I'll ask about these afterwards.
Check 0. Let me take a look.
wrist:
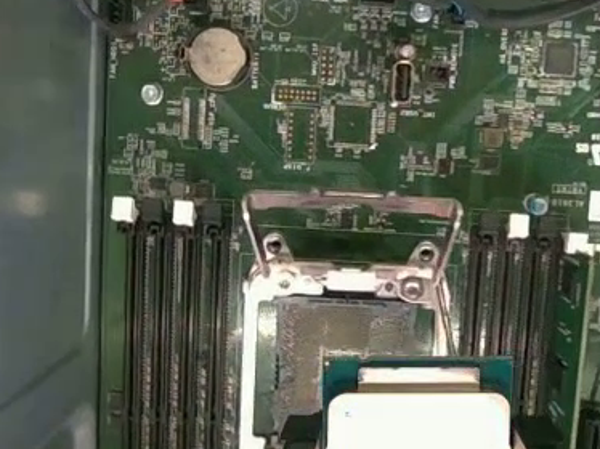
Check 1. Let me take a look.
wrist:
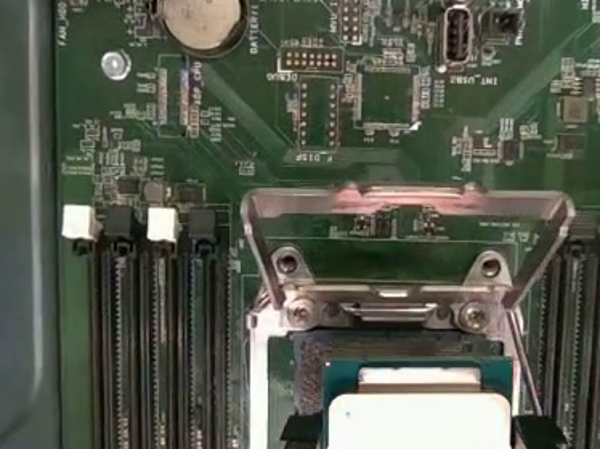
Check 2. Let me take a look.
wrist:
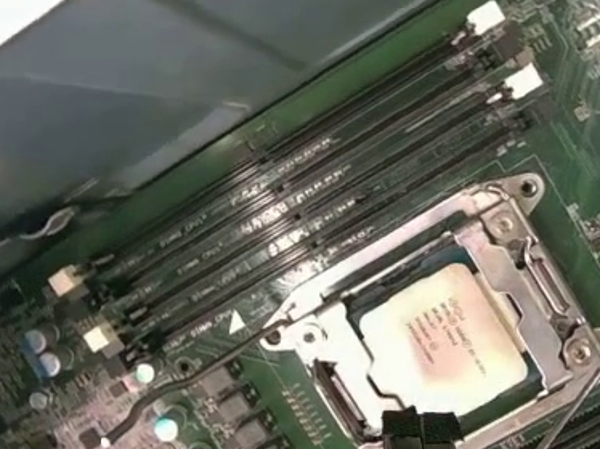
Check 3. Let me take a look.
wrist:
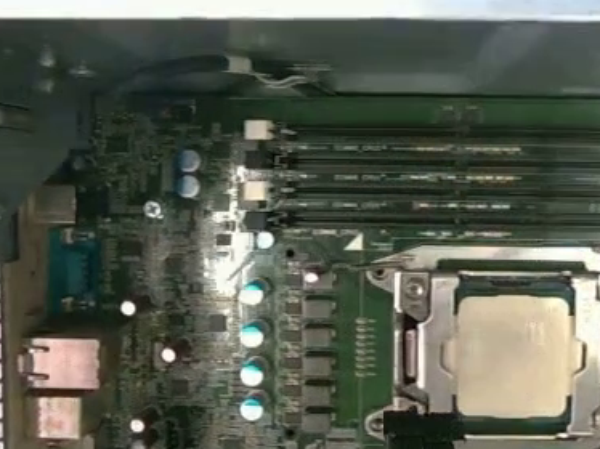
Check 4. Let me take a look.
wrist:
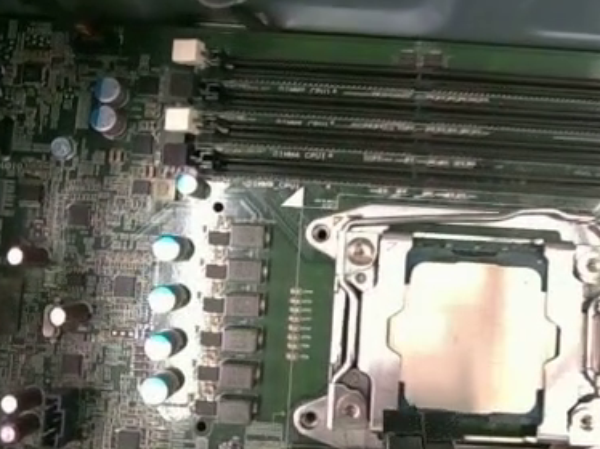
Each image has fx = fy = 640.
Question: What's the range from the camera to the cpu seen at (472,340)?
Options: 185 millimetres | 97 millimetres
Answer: 185 millimetres

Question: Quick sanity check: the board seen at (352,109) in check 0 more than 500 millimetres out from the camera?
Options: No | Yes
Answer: No

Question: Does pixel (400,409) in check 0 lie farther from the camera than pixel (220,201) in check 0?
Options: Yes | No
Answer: No

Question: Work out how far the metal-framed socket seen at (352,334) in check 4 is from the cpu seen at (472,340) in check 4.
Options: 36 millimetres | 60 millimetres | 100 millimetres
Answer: 36 millimetres

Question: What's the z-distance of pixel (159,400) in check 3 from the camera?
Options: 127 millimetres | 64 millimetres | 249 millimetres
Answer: 249 millimetres

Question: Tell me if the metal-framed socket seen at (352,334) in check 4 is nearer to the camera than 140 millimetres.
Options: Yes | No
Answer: No

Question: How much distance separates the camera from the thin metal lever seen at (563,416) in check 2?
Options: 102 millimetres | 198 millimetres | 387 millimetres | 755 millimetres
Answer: 198 millimetres

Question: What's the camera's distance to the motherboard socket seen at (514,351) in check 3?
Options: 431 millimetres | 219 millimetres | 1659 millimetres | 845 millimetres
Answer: 219 millimetres

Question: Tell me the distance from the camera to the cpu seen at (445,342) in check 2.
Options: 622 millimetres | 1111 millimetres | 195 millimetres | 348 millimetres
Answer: 195 millimetres

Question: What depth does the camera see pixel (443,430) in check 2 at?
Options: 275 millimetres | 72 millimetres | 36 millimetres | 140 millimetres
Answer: 140 millimetres

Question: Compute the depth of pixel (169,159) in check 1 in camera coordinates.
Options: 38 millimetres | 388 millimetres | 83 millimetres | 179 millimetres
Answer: 179 millimetres

